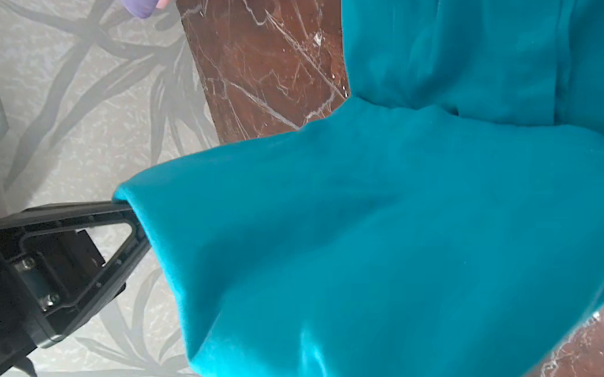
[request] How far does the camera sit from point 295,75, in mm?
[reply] about 403 mm
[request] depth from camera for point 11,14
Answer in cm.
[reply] about 62.9 cm
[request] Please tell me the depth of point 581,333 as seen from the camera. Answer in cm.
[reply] about 20.9 cm
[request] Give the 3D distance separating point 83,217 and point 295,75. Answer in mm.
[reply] about 243 mm
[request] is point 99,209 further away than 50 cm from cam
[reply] no
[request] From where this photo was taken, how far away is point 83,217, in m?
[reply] about 0.223 m
